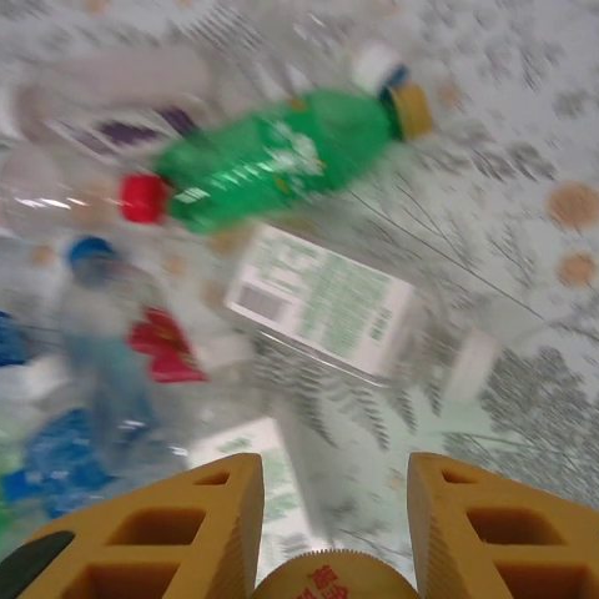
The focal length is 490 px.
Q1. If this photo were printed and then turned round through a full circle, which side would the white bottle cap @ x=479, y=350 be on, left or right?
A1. Right.

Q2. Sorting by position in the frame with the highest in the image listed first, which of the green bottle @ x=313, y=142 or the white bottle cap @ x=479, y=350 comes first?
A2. The green bottle.

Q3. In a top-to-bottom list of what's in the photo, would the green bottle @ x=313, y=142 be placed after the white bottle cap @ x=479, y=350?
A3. No.

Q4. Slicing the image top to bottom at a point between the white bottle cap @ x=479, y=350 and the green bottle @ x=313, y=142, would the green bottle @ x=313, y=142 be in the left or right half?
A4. Left.

